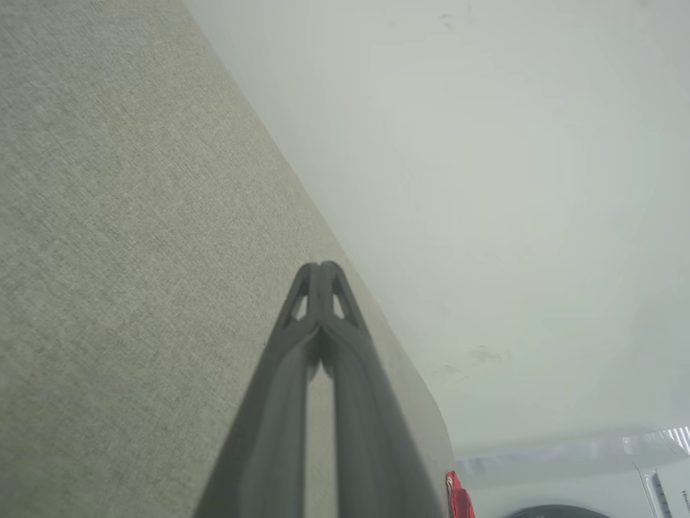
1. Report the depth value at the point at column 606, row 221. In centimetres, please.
64.8 centimetres, roughly.
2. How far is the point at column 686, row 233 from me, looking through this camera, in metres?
About 0.646 metres from the camera.
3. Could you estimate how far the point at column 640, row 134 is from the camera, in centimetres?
Roughly 55.0 centimetres.
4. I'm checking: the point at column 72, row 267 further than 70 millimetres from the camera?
yes
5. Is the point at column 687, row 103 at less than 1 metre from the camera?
yes
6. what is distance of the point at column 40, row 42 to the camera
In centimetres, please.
Looks like 17.0 centimetres.
